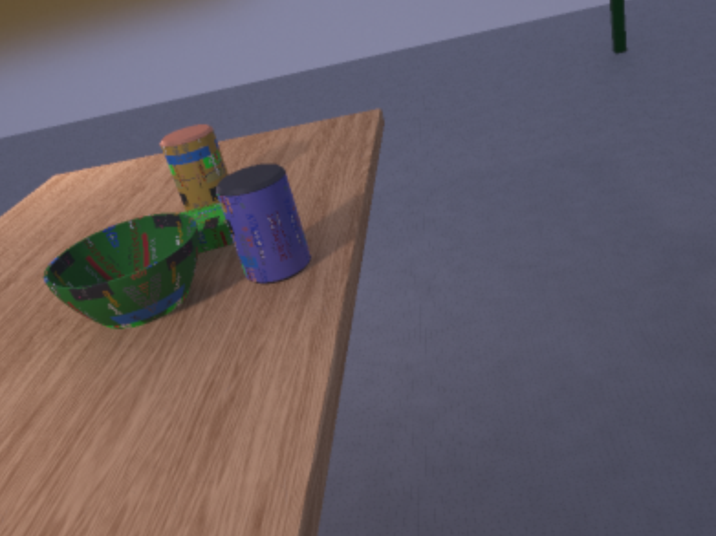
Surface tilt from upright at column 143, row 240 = 21 deg
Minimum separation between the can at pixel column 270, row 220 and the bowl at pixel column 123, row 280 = 3 cm
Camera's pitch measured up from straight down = 62 deg
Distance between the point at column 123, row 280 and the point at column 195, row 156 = 30 cm
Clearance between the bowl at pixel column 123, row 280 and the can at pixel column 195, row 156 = 15 cm
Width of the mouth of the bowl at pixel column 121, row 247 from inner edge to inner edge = 15 cm
